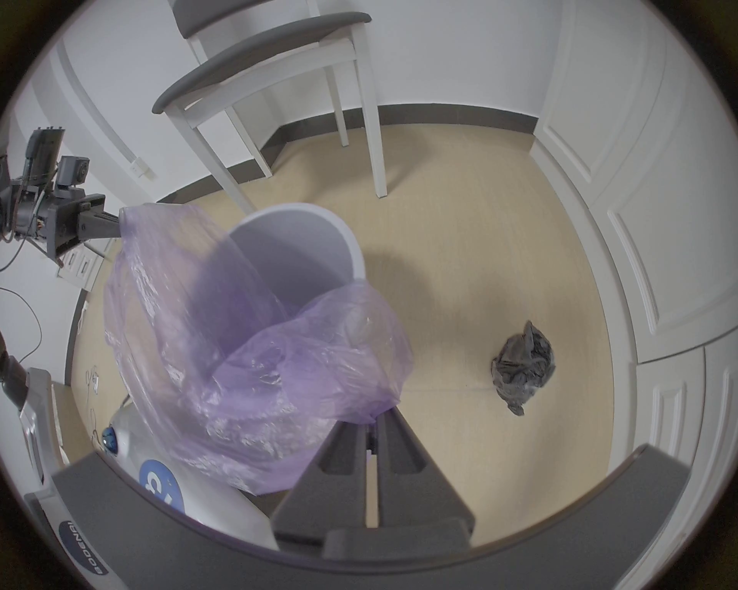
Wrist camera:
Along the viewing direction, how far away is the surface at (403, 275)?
428 mm
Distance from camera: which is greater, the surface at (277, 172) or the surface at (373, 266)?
the surface at (277, 172)
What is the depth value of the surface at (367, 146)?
656 mm
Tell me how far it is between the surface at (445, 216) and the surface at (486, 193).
170 mm
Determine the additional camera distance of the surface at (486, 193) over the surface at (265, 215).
264 mm
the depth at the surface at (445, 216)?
474 mm
